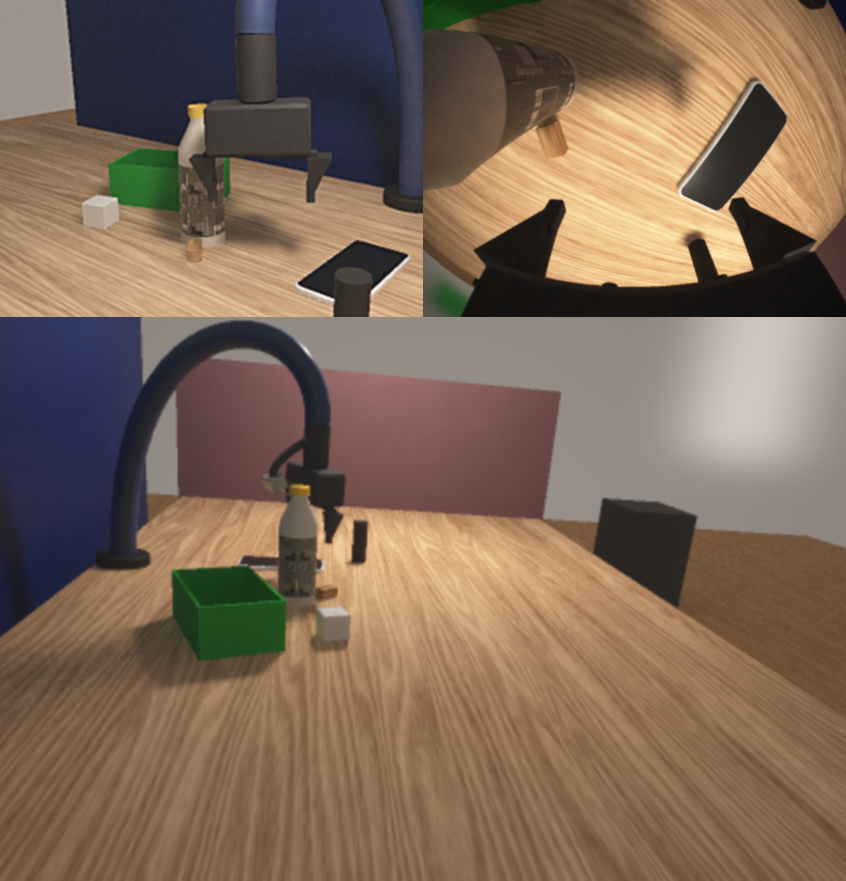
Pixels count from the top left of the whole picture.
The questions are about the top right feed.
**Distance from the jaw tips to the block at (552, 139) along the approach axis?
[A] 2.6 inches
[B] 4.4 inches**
A

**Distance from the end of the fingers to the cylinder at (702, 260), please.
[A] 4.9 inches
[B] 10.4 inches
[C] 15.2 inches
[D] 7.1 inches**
D

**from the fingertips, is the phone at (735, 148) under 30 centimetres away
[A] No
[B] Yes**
B

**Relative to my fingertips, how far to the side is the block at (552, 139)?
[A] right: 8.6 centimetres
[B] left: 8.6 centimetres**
B

